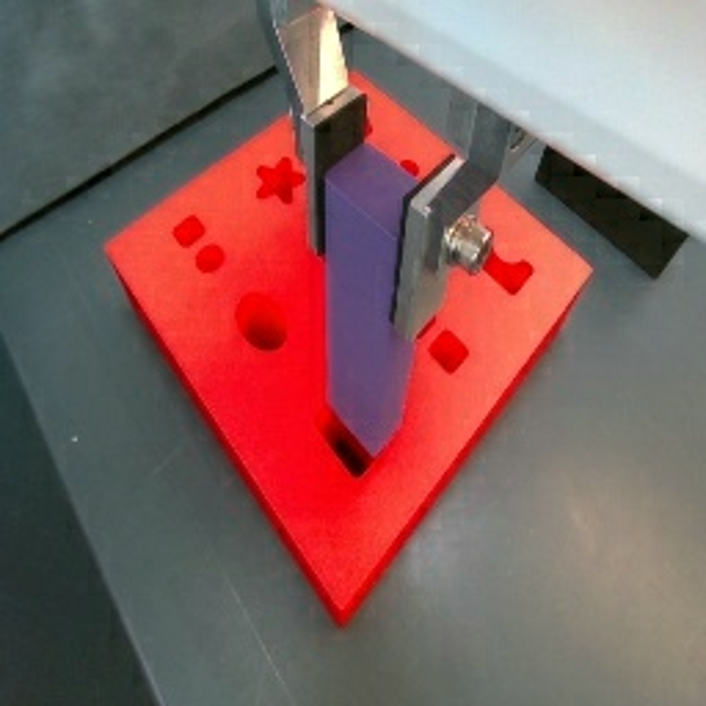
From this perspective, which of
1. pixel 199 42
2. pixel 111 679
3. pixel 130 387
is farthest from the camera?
pixel 199 42

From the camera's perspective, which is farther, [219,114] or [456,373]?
[219,114]

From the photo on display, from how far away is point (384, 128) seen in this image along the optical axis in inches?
13.08

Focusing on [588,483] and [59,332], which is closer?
[588,483]

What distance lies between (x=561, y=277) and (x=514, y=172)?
0.146m

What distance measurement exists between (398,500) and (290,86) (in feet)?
0.494

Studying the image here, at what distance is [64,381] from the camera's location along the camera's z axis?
0.293 metres

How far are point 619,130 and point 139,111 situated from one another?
0.414 meters

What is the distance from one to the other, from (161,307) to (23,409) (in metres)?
0.108

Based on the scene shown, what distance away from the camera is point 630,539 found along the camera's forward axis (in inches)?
10.13

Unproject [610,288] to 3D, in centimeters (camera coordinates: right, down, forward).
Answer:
(20.9, -4.0, 33.7)

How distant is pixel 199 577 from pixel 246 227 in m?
0.165

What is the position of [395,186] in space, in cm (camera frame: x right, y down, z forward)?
(1.5, -3.8, 13.0)

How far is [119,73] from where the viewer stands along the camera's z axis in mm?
371

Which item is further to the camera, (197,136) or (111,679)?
(197,136)

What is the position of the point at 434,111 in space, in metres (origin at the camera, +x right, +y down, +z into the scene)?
(0.089, -0.182, 0.426)

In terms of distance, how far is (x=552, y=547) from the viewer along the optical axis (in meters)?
0.254

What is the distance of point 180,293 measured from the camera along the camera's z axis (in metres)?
0.264

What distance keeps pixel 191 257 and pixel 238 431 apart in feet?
0.327

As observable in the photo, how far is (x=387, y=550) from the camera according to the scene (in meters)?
0.206

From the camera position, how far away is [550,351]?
0.311 metres

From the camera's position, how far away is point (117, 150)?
376 mm

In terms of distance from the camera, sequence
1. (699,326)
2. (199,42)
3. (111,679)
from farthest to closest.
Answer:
(199,42)
(699,326)
(111,679)
